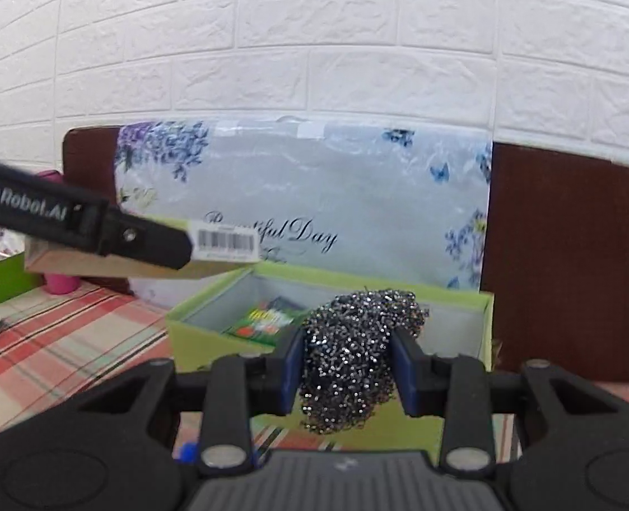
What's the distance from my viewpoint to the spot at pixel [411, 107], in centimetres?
around 39.6 cm
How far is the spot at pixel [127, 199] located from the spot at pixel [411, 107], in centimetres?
around 39.4 cm
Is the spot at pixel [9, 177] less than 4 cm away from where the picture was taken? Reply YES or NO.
NO
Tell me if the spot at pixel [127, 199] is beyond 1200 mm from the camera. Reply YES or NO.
NO
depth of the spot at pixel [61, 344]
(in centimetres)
around 44.3 cm
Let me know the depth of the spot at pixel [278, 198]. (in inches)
around 17.9 in
